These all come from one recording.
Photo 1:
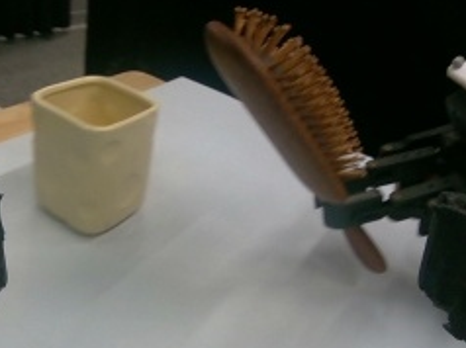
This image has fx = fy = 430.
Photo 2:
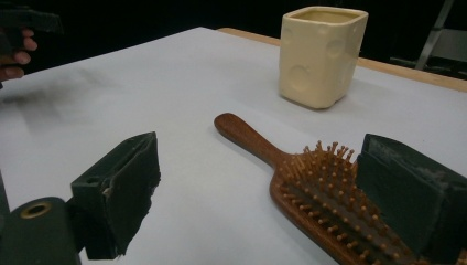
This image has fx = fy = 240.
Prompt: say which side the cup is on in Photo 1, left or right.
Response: left

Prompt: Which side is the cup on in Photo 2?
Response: right

